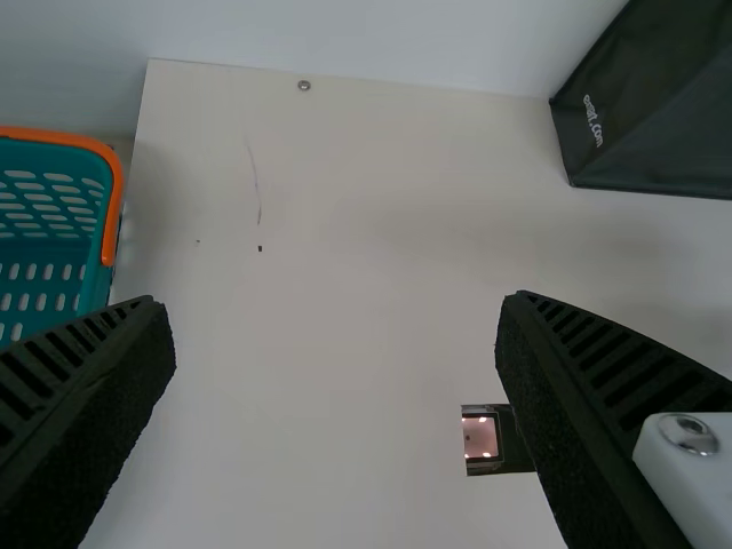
The spot at pixel (x=383, y=262) appears at a camera distance of 18 inches.
The camera is separated from the spot at pixel (x=275, y=286) by 17 inches.
The segment joining the spot at pixel (x=383, y=262) and the spot at pixel (x=161, y=514) has a length of 11 inches.
The real-world distance between the spot at pixel (x=606, y=400) and the spot at pixel (x=335, y=143) is approximately 18 inches.
The distance between the lens and the spot at pixel (x=436, y=245) is 19 inches.
Depth comparison of the spot at pixel (x=161, y=514) and the spot at pixel (x=335, y=143): the farther is the spot at pixel (x=335, y=143).
From the viewpoint of this photo, the spot at pixel (x=200, y=363) is 15 inches away.
